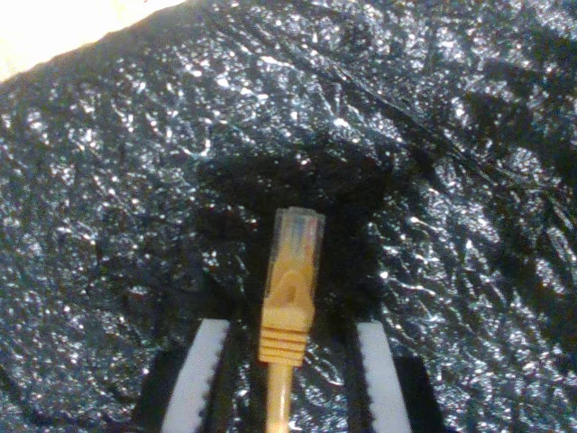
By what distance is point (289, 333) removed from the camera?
0.127 metres

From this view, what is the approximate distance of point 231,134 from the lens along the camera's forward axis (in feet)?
0.427

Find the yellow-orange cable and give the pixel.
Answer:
(288, 316)

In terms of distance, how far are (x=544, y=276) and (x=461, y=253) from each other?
2.5cm

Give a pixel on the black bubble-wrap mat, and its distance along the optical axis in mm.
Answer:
(469, 271), 147 mm

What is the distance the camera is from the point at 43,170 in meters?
0.128

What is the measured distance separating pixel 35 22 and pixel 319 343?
10.6 cm

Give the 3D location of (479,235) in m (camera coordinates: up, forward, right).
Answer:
(-0.006, 0.144, 0.048)

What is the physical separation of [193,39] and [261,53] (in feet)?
0.052

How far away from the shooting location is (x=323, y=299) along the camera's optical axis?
0.476 feet

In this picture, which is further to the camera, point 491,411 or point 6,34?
point 491,411

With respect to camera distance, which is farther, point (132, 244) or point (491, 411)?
point (491, 411)

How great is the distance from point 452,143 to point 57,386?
0.117 metres

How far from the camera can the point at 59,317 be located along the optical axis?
5.40 inches

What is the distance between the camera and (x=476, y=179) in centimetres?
13.9

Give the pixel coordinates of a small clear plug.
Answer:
[297, 236]

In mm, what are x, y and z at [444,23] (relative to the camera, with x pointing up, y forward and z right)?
(45, 129, 35)

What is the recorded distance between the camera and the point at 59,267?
0.438ft

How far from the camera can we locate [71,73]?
129 millimetres

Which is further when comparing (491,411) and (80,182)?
(491,411)
